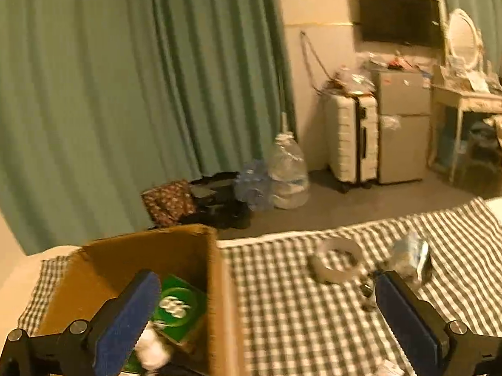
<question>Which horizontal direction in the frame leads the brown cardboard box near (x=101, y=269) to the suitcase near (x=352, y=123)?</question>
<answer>Right</answer>
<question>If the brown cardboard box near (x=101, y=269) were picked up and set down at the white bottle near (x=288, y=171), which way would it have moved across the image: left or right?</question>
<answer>Right</answer>
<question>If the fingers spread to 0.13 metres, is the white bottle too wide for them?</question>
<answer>Yep</answer>
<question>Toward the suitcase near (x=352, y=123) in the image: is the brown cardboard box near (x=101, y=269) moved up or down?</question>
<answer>Up</answer>
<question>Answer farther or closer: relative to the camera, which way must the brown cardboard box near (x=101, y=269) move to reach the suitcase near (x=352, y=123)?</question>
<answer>Farther</answer>
